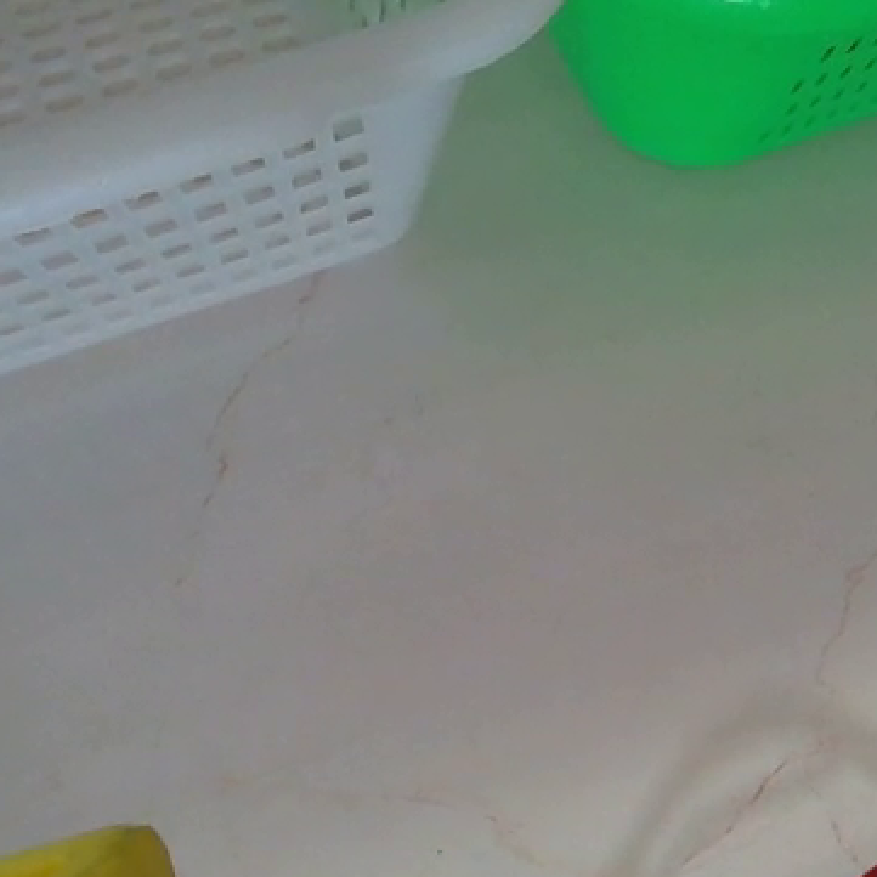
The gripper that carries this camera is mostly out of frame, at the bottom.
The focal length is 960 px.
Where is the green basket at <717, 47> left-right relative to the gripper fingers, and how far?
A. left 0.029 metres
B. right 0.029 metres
B. right 0.029 metres
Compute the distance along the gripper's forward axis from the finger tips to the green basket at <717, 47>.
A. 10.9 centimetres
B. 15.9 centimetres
B. 15.9 centimetres
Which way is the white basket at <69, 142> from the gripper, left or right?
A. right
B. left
B. left
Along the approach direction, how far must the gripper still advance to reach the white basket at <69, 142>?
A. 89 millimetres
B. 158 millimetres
A. 89 millimetres
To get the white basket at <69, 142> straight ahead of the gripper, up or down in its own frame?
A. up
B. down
A. up
